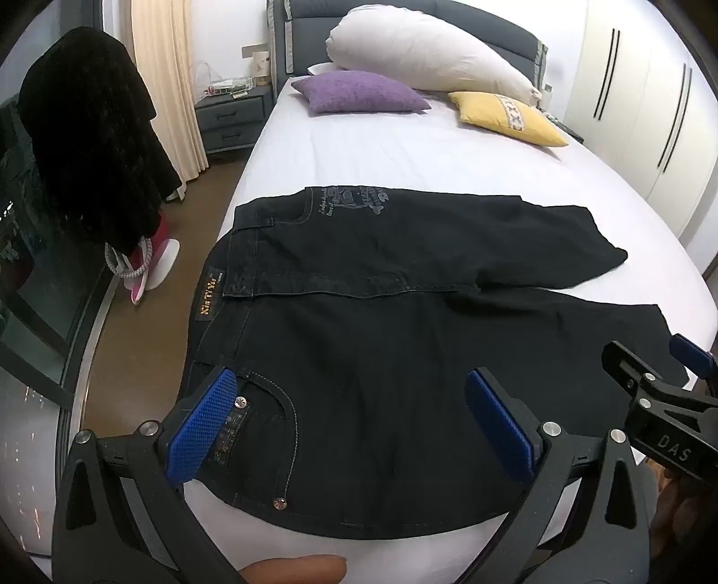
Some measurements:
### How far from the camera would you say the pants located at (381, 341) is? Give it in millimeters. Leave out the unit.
263

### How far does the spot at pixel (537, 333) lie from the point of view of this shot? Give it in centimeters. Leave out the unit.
28.2

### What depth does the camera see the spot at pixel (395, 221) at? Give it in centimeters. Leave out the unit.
38.1

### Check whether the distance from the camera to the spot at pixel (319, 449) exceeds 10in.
no

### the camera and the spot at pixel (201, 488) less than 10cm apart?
no

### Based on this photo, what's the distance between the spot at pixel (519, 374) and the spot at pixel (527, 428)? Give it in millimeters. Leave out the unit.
218

